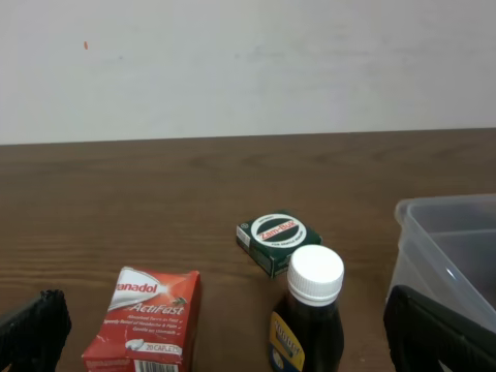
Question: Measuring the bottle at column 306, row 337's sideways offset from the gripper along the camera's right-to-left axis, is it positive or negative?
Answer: negative

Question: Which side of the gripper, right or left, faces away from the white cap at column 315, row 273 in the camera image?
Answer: left

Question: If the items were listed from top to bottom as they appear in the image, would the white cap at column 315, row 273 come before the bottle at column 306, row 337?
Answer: yes

